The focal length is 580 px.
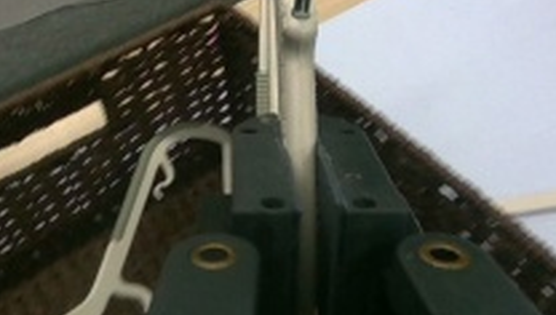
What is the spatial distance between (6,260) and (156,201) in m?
0.100

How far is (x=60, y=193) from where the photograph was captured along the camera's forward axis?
0.357 meters

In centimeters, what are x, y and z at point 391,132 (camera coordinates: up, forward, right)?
(1.3, 28.7, 5.5)

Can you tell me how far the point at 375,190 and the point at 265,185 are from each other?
1.6cm

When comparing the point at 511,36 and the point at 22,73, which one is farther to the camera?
the point at 22,73

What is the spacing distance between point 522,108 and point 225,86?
0.738 feet

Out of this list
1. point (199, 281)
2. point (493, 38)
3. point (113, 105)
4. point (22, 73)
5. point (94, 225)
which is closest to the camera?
point (199, 281)

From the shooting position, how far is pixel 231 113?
0.407 metres

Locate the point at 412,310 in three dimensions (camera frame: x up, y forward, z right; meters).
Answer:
(-0.017, 0.068, 0.015)

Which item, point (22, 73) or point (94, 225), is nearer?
point (94, 225)

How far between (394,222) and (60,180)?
0.309 meters

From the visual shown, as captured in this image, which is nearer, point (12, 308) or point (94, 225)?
point (12, 308)

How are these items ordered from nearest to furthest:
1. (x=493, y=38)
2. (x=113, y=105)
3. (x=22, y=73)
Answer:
(x=113, y=105), (x=493, y=38), (x=22, y=73)

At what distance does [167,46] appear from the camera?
0.336 m

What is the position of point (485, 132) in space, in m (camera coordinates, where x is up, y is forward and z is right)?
(0.019, 0.429, 0.150)

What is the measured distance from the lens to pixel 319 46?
1.605 feet

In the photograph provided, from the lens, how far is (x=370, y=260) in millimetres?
80

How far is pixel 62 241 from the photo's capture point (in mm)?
372

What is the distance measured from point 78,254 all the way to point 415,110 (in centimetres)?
26.2

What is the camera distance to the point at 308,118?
0.100 meters

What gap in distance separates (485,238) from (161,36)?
0.202 metres

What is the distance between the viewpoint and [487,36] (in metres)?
0.492

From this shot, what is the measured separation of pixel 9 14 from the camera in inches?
59.76
